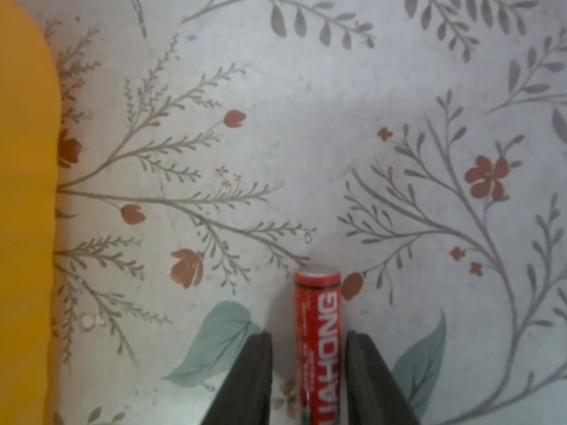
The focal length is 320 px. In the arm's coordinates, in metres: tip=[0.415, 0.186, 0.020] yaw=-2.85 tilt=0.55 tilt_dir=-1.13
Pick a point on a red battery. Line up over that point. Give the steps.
Red battery: pixel (317, 303)
Where the gripper would land: (309, 355)
Offset right in the picture ≈ 0.003 m
Offset up in the picture ≈ 0.016 m
Picture right, in the arm's axes = (cos(yaw), sin(yaw)) = (cos(-2.85), sin(-2.85)) = (-0.958, -0.287)
Picture up, in the arm's axes = (-sin(yaw), cos(yaw)) = (0.287, -0.958)
Move = offset right × picture right + offset up × picture up = 0.003 × (-0.958, -0.287) + 0.016 × (0.287, -0.958) = (0.002, -0.016) m
Target = tip + move = (0.415, 0.186) + (0.002, -0.016) = (0.417, 0.170) m
Distance to move = √(0.002² + (-0.016)²) = 0.016 m
Lined up to begin with (within 0.02 m)? 0.016 < 0.02, so yes
